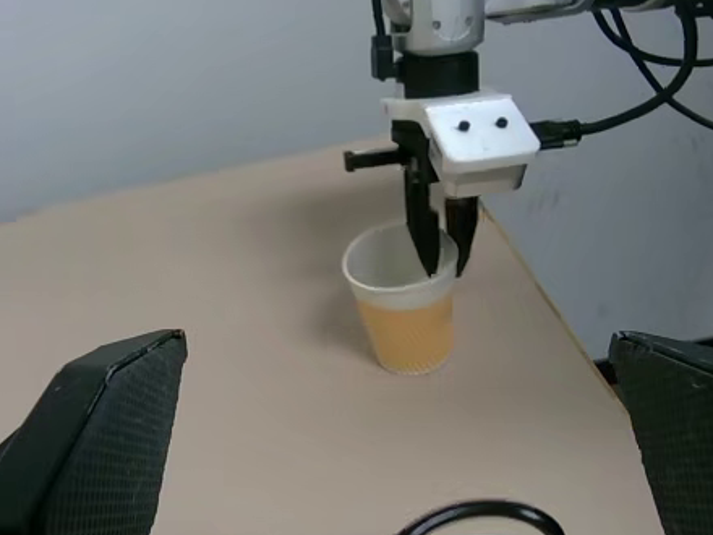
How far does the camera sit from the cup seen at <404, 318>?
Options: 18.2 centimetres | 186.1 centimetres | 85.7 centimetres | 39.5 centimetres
39.5 centimetres
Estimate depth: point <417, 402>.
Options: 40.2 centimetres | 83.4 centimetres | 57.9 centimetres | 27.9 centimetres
40.2 centimetres
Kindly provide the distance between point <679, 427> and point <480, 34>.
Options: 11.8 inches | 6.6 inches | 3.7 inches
11.8 inches
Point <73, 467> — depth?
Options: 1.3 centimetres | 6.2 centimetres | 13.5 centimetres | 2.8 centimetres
6.2 centimetres
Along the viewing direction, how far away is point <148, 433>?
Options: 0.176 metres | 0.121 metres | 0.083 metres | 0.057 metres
0.083 metres
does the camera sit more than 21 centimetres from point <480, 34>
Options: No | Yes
Yes
